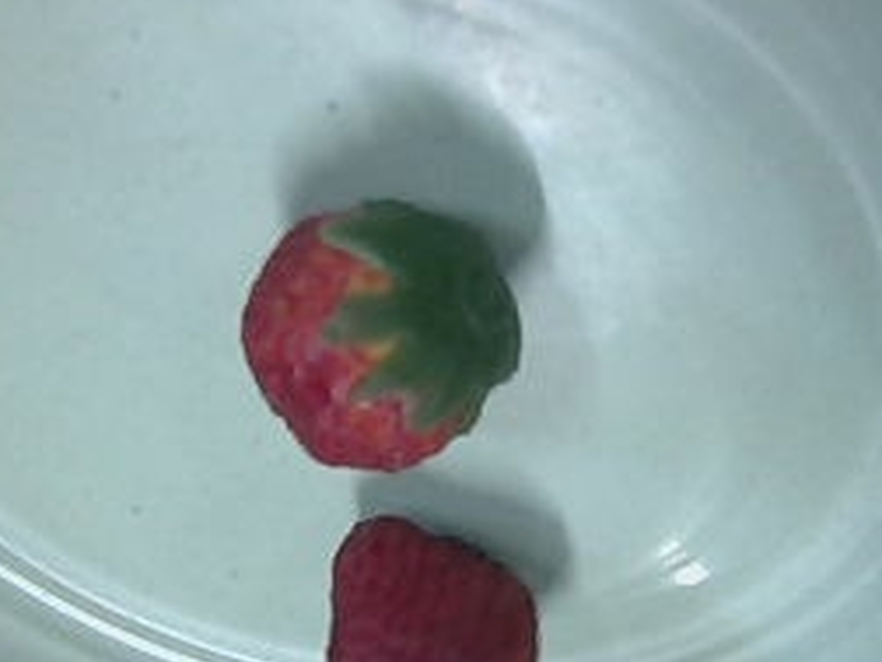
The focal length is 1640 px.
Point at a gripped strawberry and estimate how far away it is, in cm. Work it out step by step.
Location: (435, 642)
Opposite edges: (330, 644), (537, 644)
Size in the image = 537 - 330 = 207 px
Real size ~ 2.9 cm
Depth = focal length * real size / size in the image = 1640 * 2.9 / 207 = 23.0 cm
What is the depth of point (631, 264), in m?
0.197
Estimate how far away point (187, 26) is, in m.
0.177
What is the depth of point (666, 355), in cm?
20.7
